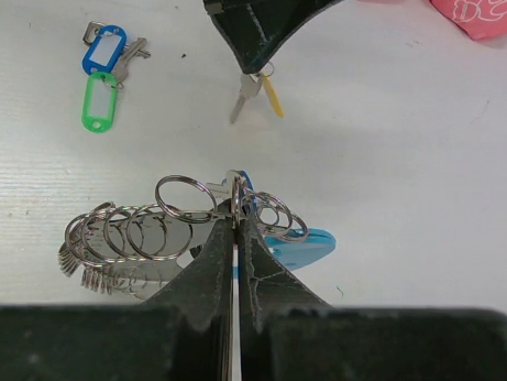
Input: How wide is the green-tagged key at x=102, y=86 where the fingers would close on it?
Output: I'd estimate 21 mm.
Input: Which one is closer up, the yellow-tagged key at x=271, y=91 or the green-tagged key at x=102, y=86?
Output: The green-tagged key.
Input: Do you know how wide the blue-tagged key at x=107, y=47 is?
Output: I'd estimate 24 mm.
